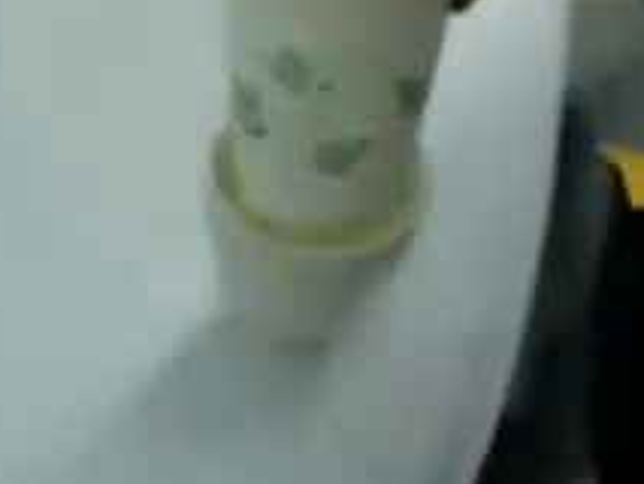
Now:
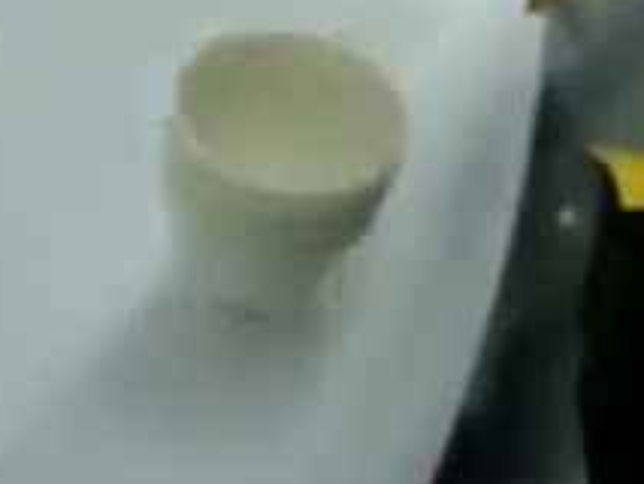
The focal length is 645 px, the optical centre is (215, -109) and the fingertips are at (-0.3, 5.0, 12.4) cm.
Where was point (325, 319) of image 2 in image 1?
[359, 331]
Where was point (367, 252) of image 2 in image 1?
[395, 259]
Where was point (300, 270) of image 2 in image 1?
[330, 282]
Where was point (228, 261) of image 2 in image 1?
[260, 283]
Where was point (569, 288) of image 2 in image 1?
[584, 292]
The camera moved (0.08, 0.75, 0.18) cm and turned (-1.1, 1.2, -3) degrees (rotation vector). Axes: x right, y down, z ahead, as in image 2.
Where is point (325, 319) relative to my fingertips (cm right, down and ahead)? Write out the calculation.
Match in image 1: (359, 331)
Lens distortion: too large to triangulate
Depth ≈ 22.2 cm
Right of the camera ≈ 4.6 cm
Down from the camera ≈ 17.7 cm
Offset = (right, down, depth) - fingertips = (4.6, 17.7, 22.2) - (-0.3, 5.0, 12.4) = (4.9, 12.7, 9.8) cm
Between the fingers? no
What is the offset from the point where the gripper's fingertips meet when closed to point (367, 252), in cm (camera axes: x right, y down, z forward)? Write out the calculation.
Match in image 1: (395, 259)
Lens distortion: too large to triangulate
Depth ≈ 25.5 cm
Right of the camera ≈ 6.9 cm
Down from the camera ≈ 16.4 cm
Offset = (right, down, depth) - fingertips = (6.9, 16.4, 25.5) - (-0.3, 5.0, 12.4) = (7.2, 11.4, 13.1) cm
Between the fingers? no
